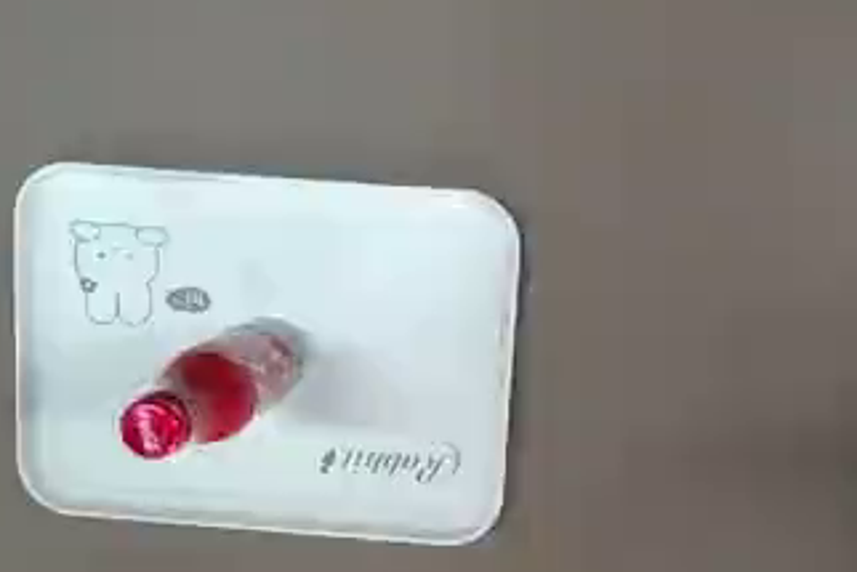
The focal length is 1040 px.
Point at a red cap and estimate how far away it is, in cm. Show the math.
Pixel: (155, 421)
Endpoints: (122, 436), (188, 414)
Size in the image = √((188 − 122)² + (436 − 414)²) = 70 px
Physical size ≈ 3.1 cm
Depth = focal length × physical size / size in the image = 1040 × 3.1 / 70 = 46.1 cm
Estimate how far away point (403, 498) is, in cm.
65.0
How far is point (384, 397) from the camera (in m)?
0.64
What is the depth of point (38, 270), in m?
0.63
